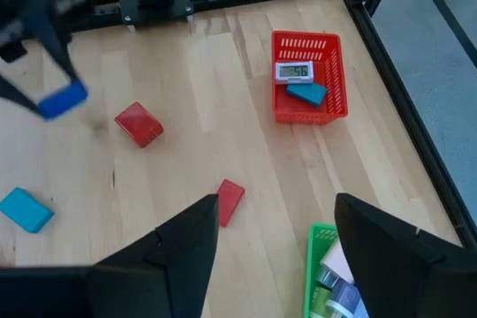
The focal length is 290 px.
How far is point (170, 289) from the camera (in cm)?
6.1
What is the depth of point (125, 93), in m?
0.478
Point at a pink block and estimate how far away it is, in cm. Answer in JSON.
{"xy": [139, 122], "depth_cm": 43.2}
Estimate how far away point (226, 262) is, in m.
0.401
